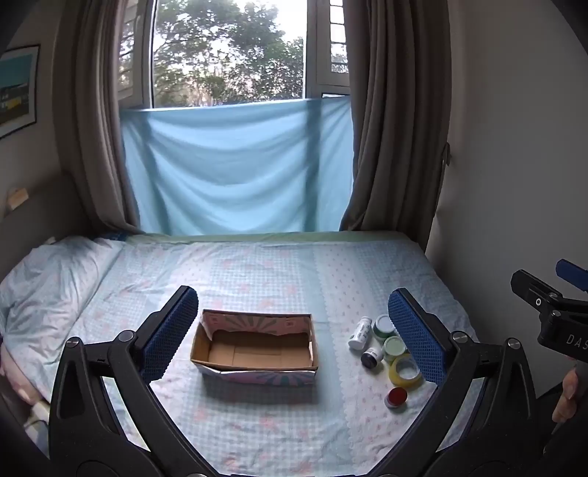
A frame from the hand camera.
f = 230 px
<question>Say which is more distant from the camera: the spot at x=289, y=193 or the spot at x=479, y=206.</question>
<answer>The spot at x=289, y=193</answer>
<question>Which is closer to where the photo was taken from, the spot at x=351, y=370 or the spot at x=228, y=372?</question>
<answer>The spot at x=228, y=372</answer>
<question>nearer the camera? the spot at x=344, y=392 or the spot at x=298, y=266</question>
<answer>The spot at x=344, y=392</answer>
<question>What's the length of the vector from the spot at x=298, y=266 to the spot at x=326, y=166? Give it in centimetres.</question>
<answer>56.0 cm</answer>
